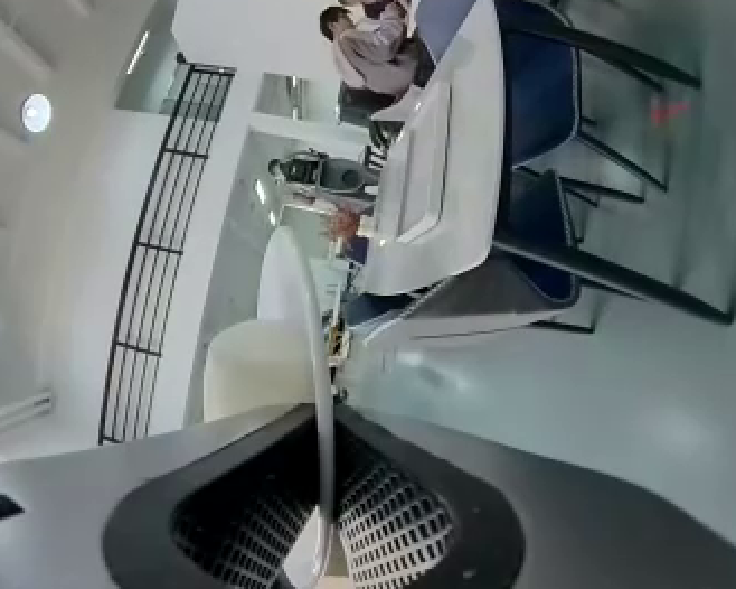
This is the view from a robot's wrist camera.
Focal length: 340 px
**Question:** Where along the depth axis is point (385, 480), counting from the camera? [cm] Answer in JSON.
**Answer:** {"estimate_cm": 8}

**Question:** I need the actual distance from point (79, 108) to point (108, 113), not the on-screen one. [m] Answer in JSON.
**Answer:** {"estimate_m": 0.52}

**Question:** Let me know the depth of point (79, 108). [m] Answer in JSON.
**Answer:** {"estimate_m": 3.58}

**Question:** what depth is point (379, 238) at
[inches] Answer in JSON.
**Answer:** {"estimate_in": 55}

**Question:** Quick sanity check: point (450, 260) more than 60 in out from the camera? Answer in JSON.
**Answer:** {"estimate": false}

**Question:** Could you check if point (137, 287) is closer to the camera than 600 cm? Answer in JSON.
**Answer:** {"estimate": true}

